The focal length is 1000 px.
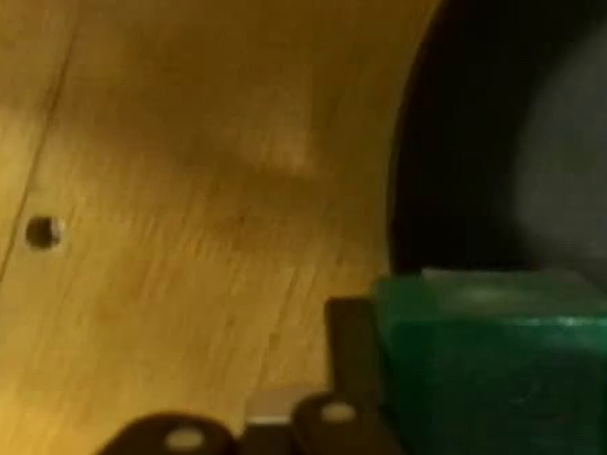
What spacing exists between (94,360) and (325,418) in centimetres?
18.8

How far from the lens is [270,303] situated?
29.4cm

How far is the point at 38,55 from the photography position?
291 mm

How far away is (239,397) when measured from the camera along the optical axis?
0.30 m

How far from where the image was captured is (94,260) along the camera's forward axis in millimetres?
295

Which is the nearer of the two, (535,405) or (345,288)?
(535,405)

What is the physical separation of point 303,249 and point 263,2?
0.231 ft

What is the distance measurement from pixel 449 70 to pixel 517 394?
12.2cm

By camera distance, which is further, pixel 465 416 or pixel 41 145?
pixel 41 145

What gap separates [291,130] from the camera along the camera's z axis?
290mm

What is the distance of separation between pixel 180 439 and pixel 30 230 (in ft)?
0.64

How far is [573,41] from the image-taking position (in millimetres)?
266

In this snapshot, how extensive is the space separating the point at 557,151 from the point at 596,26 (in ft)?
0.11

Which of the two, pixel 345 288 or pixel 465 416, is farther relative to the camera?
pixel 345 288

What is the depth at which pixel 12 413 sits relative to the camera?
0.30 metres

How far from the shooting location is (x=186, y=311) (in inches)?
11.64

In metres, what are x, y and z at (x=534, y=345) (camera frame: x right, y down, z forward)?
(0.033, 0.017, 0.142)

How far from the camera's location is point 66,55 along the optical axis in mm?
290

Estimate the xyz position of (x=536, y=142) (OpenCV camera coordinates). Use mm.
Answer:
(63, -23, 274)

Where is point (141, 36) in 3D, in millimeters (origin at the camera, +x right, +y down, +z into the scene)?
(-46, -54, 289)
